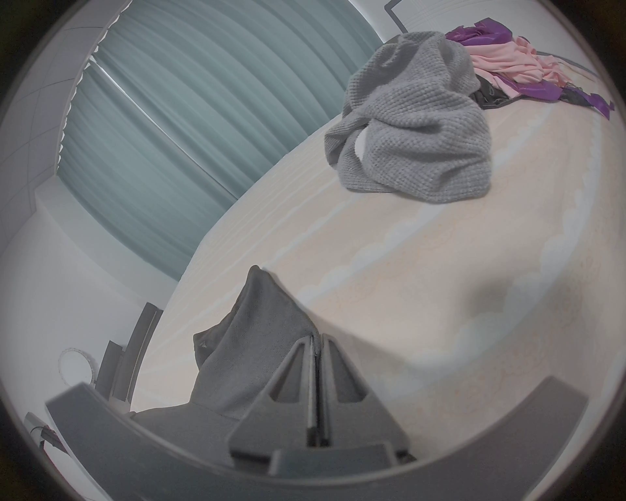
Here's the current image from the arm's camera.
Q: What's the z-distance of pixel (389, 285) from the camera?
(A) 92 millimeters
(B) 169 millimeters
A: A
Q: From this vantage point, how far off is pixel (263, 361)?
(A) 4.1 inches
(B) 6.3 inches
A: A
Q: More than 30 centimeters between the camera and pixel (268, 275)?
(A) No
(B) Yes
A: A
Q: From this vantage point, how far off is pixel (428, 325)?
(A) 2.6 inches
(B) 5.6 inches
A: A
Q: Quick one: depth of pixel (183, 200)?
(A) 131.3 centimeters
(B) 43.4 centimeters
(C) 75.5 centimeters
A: A
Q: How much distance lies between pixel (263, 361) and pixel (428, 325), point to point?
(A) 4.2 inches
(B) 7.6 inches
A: A
